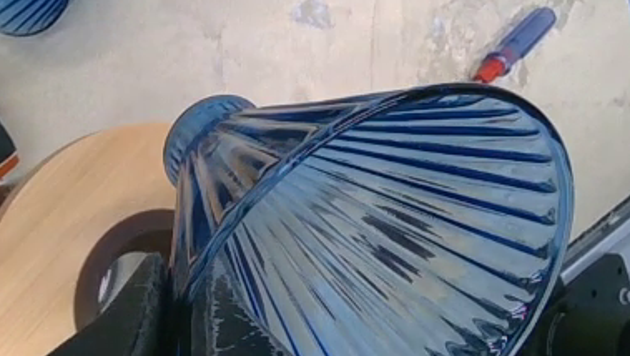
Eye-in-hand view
<question>What's the distance from my viewpoint to point 539,200 (m)? Number only.</question>
<answer>0.166</answer>
<question>Which is the closer of the two, point 585,305 or point 516,255?</question>
<answer>point 516,255</answer>
<question>Could you check if point 393,5 is closer to the camera than 0.4 m? Reply YES or NO.</question>
<answer>NO</answer>
<question>I want to know how far point 105,118 is from the camera. (Unit: m) Number only.</question>
<answer>0.371</answer>
<question>From this vantage point, how far off is point 514,336 (m)? Number only.</question>
<answer>0.177</answer>
<question>please estimate depth for point 34,283
(Unit: m) Number only.</question>
<answer>0.211</answer>
<question>Between point 393,5 and point 539,200, how far is it (m)? Number only.</question>
<answer>0.359</answer>
